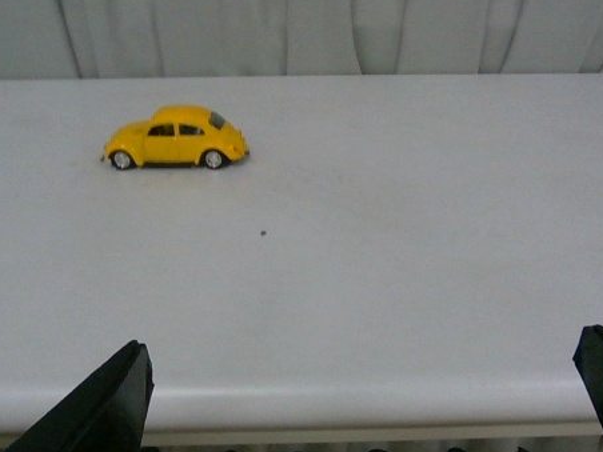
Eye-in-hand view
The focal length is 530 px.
Operator: Less than 3 centimetres from the camera: is that where the point at x=104, y=386 is?
A) No
B) Yes
Robot: A
Operator: Could you tell me how far apart the point at x=251, y=304 and the point at x=104, y=386 really are?
A) 57.0 centimetres
B) 26.1 centimetres
Robot: B
Operator: What's the spatial distance between the point at x=434, y=194 and the point at x=423, y=272?
A) 7.4 centimetres
B) 17.2 centimetres
C) 11.3 centimetres
D) 4.8 centimetres
Robot: C
Operator: Please identify which of the point at x=236, y=178 and the point at x=423, y=272 is nearest the camera.
A) the point at x=236, y=178
B) the point at x=423, y=272
Robot: B
Operator: How far is the point at x=434, y=194 from where the picture was taken?
A) 27.4 centimetres
B) 46.1 centimetres
C) 16.3 centimetres
Robot: B
Operator: The point at x=412, y=22 — depth?
A) 118.4 centimetres
B) 63.8 centimetres
C) 219.6 centimetres
D) 407.2 centimetres
Robot: B
Operator: Estimate depth: the point at x=376, y=371.
A) 59.2 centimetres
B) 29.7 centimetres
C) 41.9 centimetres
Robot: B
Operator: Any idea how far the point at x=376, y=371 is from the point at x=412, y=22?
A) 81.7 centimetres
B) 28.4 centimetres
C) 138.6 centimetres
D) 48.2 centimetres
Robot: D
